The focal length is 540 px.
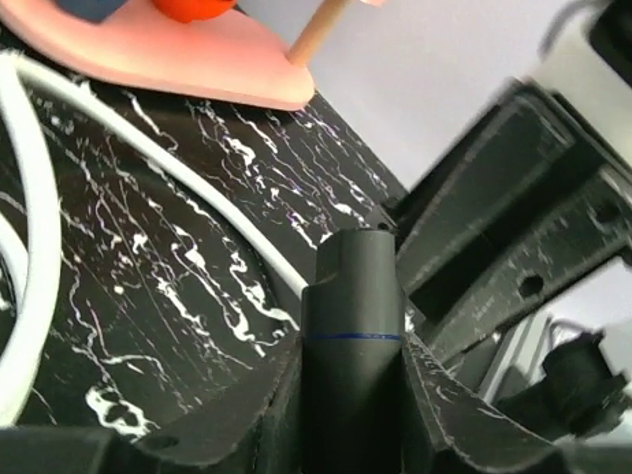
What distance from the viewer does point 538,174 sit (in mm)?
171

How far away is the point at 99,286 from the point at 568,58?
339mm

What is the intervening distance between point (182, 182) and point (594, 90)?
1.338ft

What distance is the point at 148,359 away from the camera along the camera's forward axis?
0.378 meters

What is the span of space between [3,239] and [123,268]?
8.3 cm

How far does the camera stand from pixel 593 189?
162mm

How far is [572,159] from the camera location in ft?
0.561

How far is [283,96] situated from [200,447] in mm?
661

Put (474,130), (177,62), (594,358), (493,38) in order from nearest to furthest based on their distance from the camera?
1. (474,130)
2. (594,358)
3. (177,62)
4. (493,38)

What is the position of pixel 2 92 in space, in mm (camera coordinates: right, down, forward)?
(-174, -80, 316)

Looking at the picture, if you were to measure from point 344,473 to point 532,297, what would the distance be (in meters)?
0.097

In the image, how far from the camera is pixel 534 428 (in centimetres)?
52.3

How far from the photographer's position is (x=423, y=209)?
0.212m

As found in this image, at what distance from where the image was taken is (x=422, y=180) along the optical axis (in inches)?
8.89

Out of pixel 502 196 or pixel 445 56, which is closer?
pixel 502 196

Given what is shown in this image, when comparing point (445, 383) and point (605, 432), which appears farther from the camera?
point (605, 432)

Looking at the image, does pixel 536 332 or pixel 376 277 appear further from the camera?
pixel 536 332

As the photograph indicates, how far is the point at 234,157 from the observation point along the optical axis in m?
0.598

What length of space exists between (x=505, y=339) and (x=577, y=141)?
1.943ft

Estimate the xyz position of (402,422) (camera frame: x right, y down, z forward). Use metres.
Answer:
(0.014, 0.031, 0.085)

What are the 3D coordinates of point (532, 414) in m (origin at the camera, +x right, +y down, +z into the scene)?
(0.226, 0.185, 0.526)

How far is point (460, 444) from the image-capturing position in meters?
0.074

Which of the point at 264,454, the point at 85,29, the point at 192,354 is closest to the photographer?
the point at 264,454
